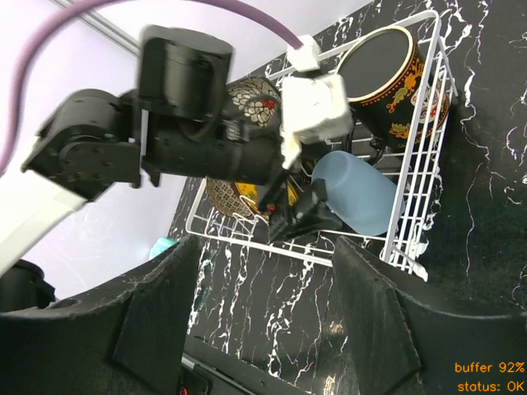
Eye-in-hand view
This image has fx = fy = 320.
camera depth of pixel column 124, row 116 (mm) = 266
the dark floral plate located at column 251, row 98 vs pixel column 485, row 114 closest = pixel column 485, row 114
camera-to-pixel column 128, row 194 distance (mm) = 882
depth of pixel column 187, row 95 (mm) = 240
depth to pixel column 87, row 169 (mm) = 242
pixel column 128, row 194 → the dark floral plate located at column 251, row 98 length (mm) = 547
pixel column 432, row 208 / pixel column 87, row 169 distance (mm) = 371
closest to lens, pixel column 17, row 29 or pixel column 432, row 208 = pixel column 432, row 208
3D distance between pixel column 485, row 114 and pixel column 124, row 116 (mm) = 403
